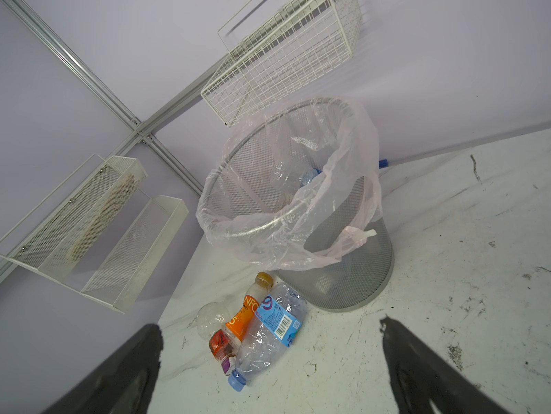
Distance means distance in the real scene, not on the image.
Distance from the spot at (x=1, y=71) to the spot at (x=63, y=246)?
~460 mm
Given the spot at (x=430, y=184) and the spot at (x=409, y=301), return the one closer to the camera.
the spot at (x=409, y=301)
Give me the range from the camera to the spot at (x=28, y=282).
~551 mm
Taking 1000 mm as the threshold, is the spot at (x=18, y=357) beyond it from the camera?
no
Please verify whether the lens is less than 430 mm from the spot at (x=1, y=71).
no
